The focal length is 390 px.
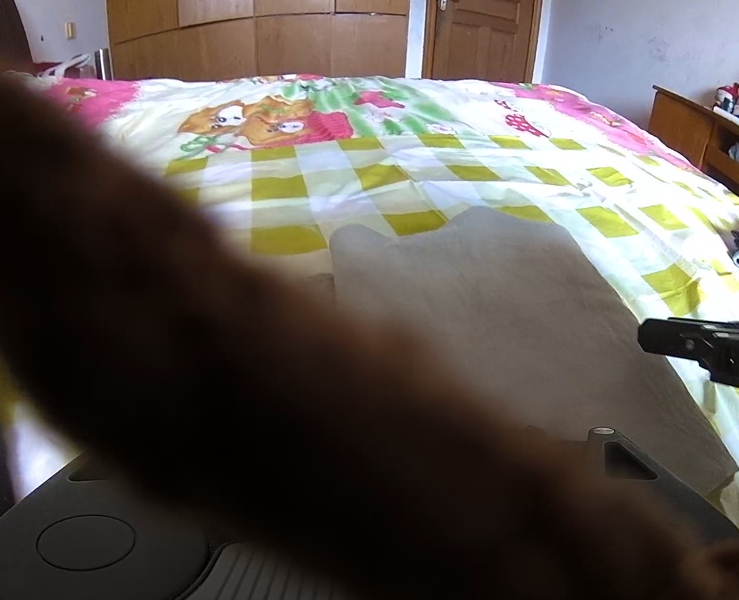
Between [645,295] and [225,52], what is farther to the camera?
[225,52]

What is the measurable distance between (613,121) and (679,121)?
0.658 meters

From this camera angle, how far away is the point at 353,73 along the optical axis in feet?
6.412

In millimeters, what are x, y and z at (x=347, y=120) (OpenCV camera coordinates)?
(-34, -283, 575)

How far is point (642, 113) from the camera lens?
1669 mm

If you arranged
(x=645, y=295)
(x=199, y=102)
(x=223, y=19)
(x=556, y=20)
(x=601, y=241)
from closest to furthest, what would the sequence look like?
(x=645, y=295) < (x=601, y=241) < (x=199, y=102) < (x=223, y=19) < (x=556, y=20)

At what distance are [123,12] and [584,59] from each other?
285.8 centimetres

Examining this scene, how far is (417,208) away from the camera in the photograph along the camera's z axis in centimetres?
34.3

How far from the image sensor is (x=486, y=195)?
1.237 feet

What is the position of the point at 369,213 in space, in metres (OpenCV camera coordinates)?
(0.000, -0.075, 0.334)

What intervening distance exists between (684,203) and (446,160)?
367 mm

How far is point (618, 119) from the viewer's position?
34.65 inches

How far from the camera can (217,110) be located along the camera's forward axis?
0.641m

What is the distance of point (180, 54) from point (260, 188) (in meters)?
1.989

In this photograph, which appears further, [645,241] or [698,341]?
[645,241]

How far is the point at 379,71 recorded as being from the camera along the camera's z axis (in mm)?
1977

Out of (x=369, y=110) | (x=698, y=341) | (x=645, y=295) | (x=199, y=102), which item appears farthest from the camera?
(x=199, y=102)

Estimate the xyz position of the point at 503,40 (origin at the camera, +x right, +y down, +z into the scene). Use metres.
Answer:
(1.001, -1.939, 2.361)

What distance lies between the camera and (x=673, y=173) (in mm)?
555

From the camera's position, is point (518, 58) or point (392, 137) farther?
point (518, 58)

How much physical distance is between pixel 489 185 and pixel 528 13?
2.950 meters

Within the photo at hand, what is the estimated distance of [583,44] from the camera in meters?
1.982

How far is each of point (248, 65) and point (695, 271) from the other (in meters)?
2.176
